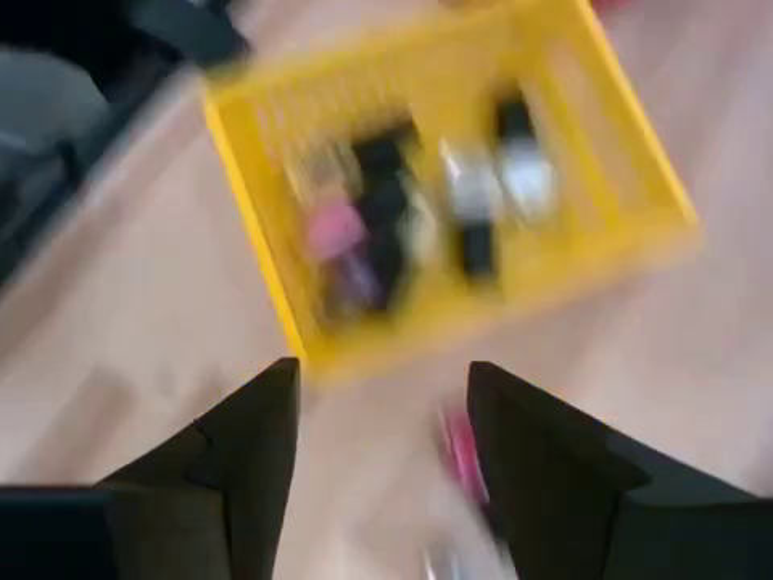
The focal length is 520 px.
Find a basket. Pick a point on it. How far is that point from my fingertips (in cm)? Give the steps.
Where the fingertips would meet: pixel (384, 381), depth ≈ 10.9 cm
Basket: pixel (625, 145), depth ≈ 19.6 cm
Ahead = object depth - fingertip depth = 19.6 - 10.9 = 8.7 cm
Right of the fingertips ≈ 10.0 cm
Down from the fingertips ≈ -7.4 cm
Total distance = sqrt(ahead^2 + right^2 + down^2) = sqrt(8.7^2 + 10.0^2 + (-7.4)^2) = 15.2 cm
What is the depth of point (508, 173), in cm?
22.9
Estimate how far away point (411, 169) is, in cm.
23.1
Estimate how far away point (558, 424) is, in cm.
7.5
